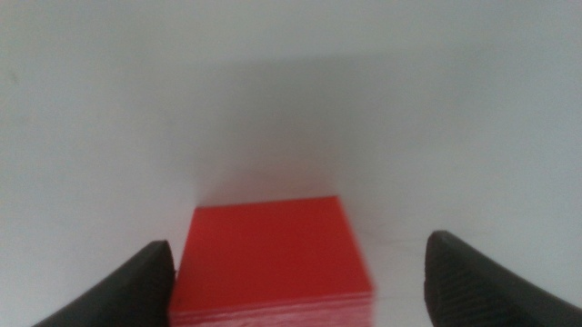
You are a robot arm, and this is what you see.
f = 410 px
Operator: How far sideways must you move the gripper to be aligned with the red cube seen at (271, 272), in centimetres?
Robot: 0.9cm left.
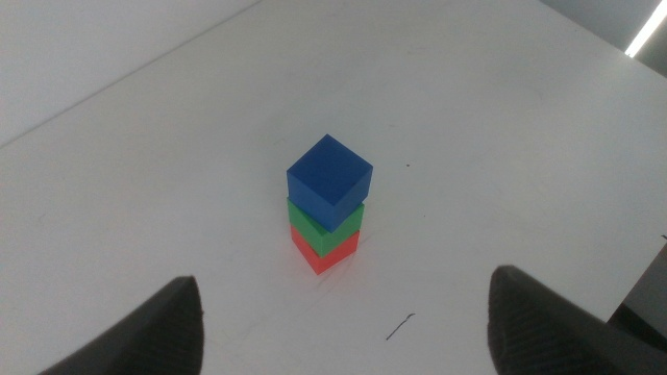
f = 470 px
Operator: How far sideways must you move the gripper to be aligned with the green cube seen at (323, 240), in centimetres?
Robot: 1.2cm left.
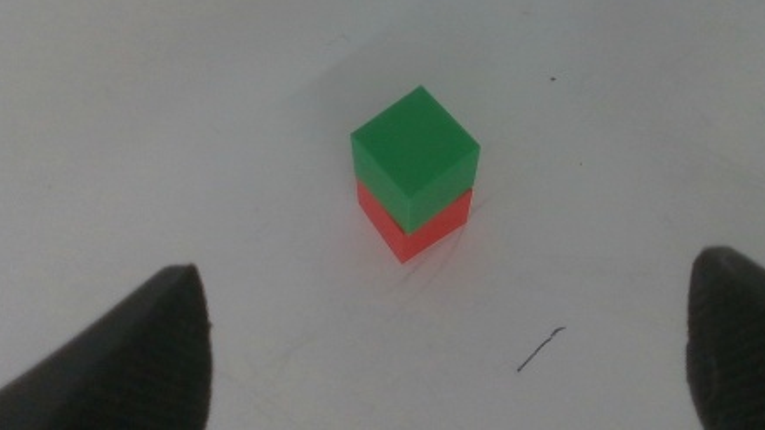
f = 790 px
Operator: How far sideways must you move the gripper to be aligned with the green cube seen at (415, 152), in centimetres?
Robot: 1.0cm left.
